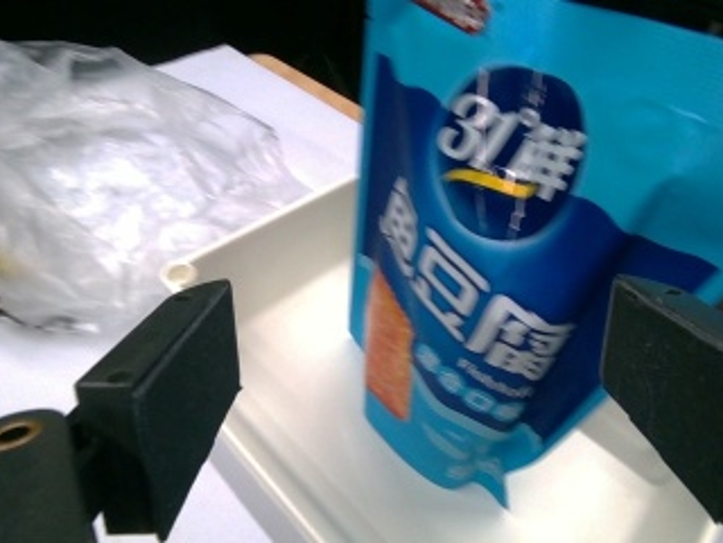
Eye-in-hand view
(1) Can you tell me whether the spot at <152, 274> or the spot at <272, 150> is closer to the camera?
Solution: The spot at <152, 274>
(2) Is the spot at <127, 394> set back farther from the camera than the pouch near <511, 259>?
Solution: No
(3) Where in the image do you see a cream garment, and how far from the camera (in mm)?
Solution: Not visible
